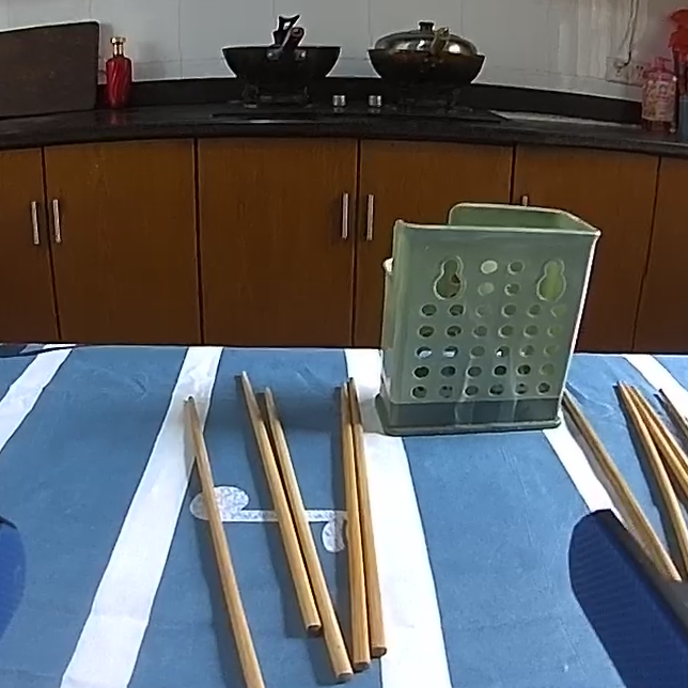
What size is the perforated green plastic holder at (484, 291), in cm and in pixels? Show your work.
Physical size ≈ 15.7 cm
Edges: (481, 429), (495, 206)
Size in pixels = √((495 − 481)² + (429 − 206)²) = 223 px
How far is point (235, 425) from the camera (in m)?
0.447
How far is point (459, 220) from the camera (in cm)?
44.4
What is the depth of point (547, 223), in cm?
43.9
